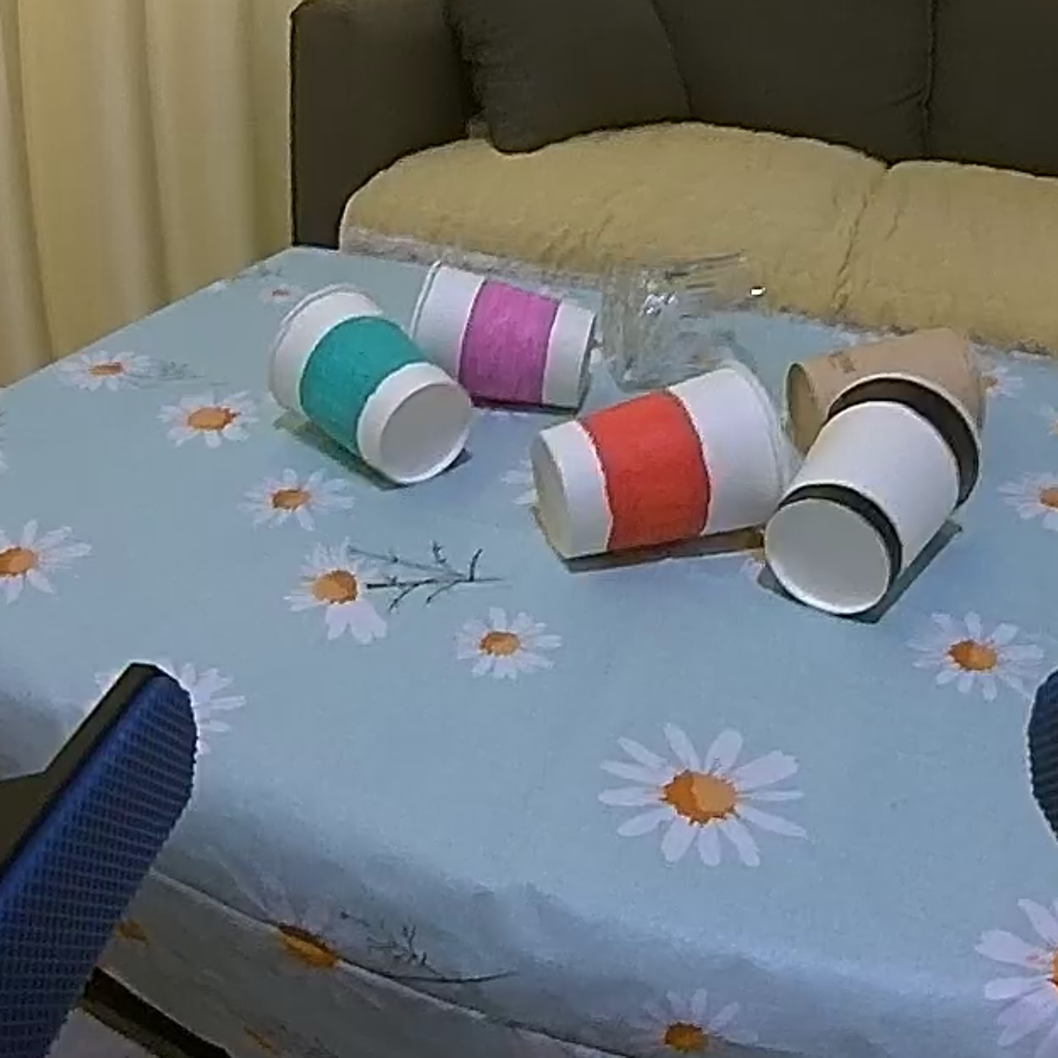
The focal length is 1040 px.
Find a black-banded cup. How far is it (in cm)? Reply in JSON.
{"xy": [869, 505], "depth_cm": 38.0}
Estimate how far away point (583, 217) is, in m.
1.073
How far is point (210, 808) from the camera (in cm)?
29.9
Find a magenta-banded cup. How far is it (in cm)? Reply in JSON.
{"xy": [508, 337], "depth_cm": 53.6}
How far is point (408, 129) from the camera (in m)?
1.207
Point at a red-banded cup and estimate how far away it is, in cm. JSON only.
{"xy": [662, 459], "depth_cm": 41.1}
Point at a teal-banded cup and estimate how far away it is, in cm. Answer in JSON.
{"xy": [369, 390], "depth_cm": 46.6}
